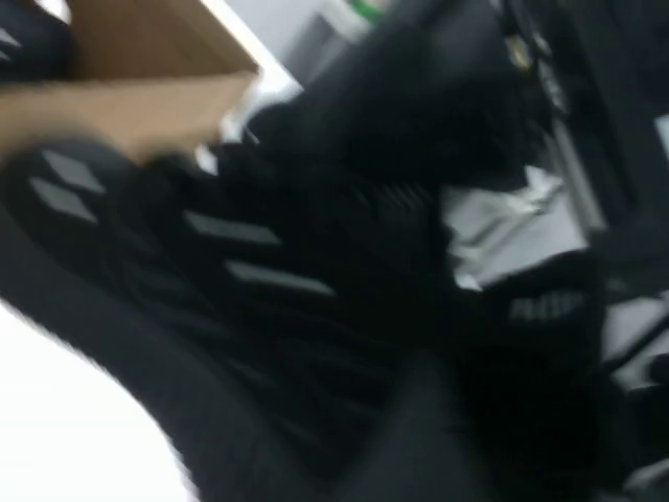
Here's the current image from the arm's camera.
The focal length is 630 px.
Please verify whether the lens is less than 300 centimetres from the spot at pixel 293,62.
yes
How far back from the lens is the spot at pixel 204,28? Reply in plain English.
44.2 centimetres from the camera.
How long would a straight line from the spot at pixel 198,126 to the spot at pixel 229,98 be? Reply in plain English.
Looks like 2.6 centimetres.
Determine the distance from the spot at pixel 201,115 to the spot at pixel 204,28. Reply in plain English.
8.7 centimetres or so.
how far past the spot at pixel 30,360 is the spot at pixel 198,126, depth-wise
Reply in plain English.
8.3 centimetres.
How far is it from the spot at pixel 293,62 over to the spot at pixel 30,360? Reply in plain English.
Looks like 119.1 centimetres.
